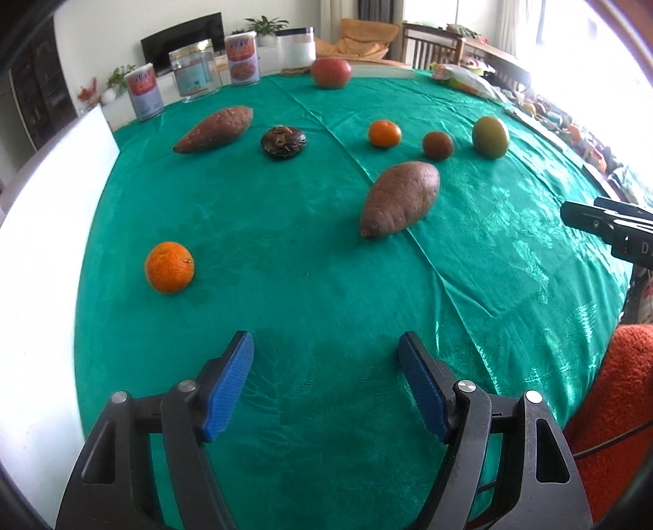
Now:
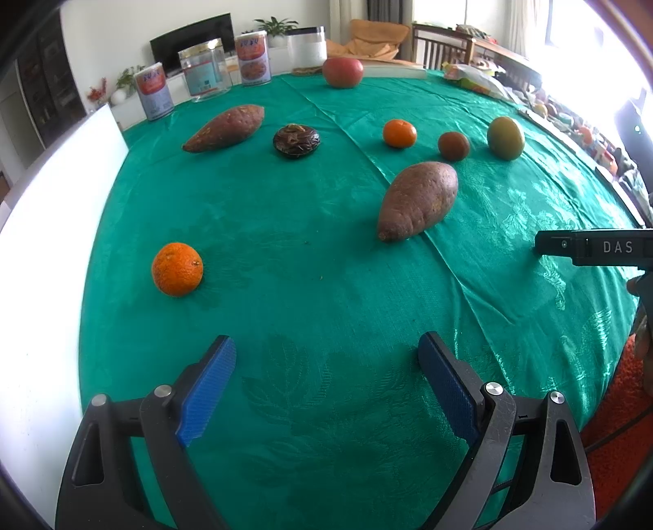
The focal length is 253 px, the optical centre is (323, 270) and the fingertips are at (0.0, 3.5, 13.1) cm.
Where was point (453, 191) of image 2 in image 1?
[434, 189]
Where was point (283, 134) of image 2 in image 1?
[271, 136]
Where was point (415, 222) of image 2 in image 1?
[396, 220]
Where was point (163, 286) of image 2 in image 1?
[156, 284]
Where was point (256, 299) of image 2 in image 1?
[245, 295]
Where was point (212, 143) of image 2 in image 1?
[201, 144]
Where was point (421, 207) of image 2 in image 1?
[402, 206]
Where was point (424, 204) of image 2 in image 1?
[405, 202]
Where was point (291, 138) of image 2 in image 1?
[278, 139]
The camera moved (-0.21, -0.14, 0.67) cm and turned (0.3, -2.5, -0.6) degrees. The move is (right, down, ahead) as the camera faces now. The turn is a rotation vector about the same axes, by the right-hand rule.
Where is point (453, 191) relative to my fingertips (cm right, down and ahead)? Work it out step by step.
In image 1: (434, 189)
Lens distortion: too large to triangulate
Depth by eye ≈ 13.9 cm
Right of the camera ≈ 8.2 cm
Down from the camera ≈ -5.0 cm
Offset = (right, down, depth) − fingertips = (8.2, -5.0, 13.9) − (0.0, 3.5, 13.1) = (8.2, -8.5, 0.8) cm
Between the fingers? no
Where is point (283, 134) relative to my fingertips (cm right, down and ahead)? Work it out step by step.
In image 1: (271, 136)
Lens distortion: too large to triangulate
Depth by eye ≈ 19.9 cm
Right of the camera ≈ -3.5 cm
Down from the camera ≈ -12.0 cm
Offset = (right, down, depth) − fingertips = (-3.5, -12.0, 19.9) − (0.0, 3.5, 13.1) = (-3.5, -15.5, 6.8) cm
Between the fingers? no
